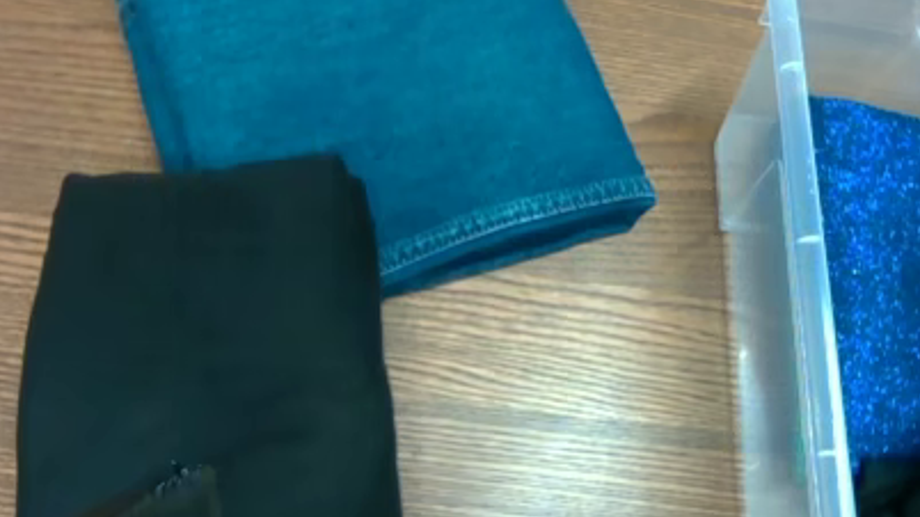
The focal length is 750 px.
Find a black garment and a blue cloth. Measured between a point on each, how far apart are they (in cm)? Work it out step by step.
Black garment: at (204, 360), depth ≈ 29.8 cm
Blue cloth: at (346, 17), depth ≈ 38.3 cm
Gap in the image plane ≈ 16.7 cm
Depth gap = 38.3 - 29.8 = 8.5 cm
Total distance = sqrt(gap in the image plane^2 + depth gap^2) = sqrt(16.7^2 + 8.5^2) = 18.7 cm
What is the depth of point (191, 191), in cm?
31.1
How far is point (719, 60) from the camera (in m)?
0.480
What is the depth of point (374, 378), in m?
0.311
